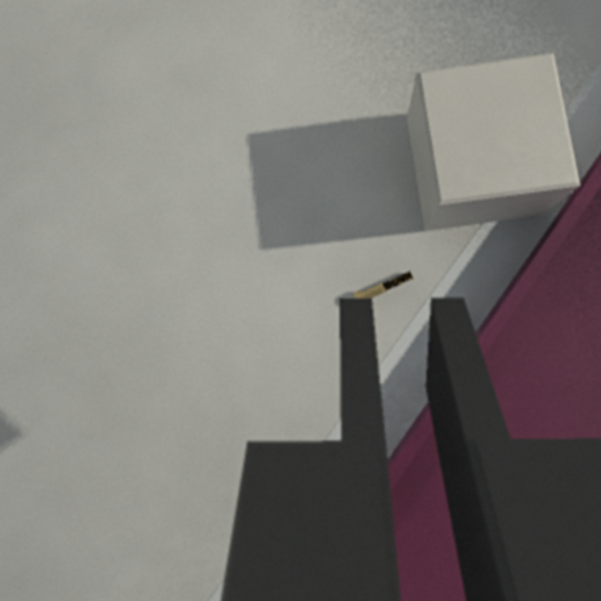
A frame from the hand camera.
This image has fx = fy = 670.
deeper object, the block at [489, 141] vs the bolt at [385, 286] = bolt
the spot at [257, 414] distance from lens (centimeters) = 20
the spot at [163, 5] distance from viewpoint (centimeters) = 21
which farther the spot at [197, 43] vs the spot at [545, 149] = spot at [197, 43]
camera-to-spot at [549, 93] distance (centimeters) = 16
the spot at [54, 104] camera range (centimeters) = 21
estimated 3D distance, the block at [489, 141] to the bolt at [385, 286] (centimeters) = 5
